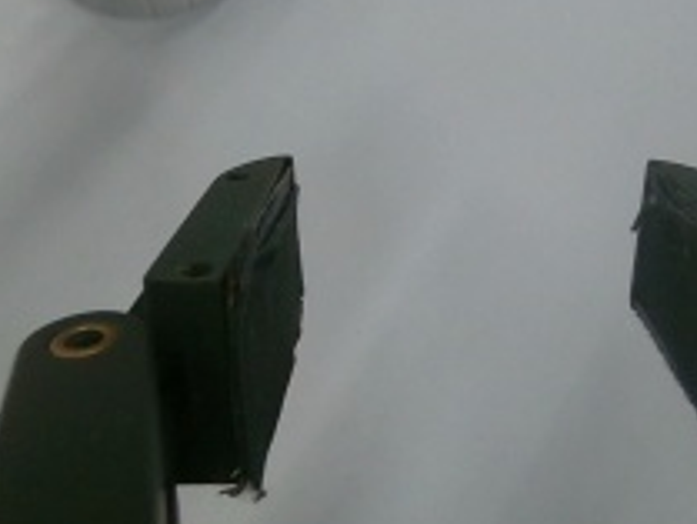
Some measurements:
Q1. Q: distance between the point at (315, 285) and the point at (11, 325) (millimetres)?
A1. 72 mm.

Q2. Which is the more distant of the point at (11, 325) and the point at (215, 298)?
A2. The point at (11, 325).

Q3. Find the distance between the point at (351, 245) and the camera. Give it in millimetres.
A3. 188 mm.

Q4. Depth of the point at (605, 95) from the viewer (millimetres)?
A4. 200 mm.

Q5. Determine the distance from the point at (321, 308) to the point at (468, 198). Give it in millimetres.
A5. 49 mm.

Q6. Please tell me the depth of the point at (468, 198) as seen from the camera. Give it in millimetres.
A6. 192 mm.

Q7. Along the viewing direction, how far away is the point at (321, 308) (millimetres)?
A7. 184 mm.

